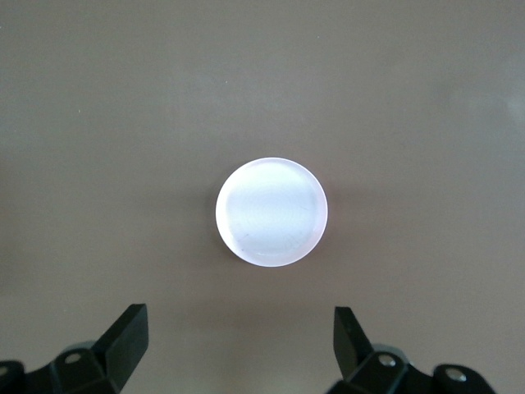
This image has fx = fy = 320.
to reach the plate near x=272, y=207 the gripper should move how much each direction in its frame Answer: Right: 0.028 m; up: 0.001 m; forward: 0.374 m.
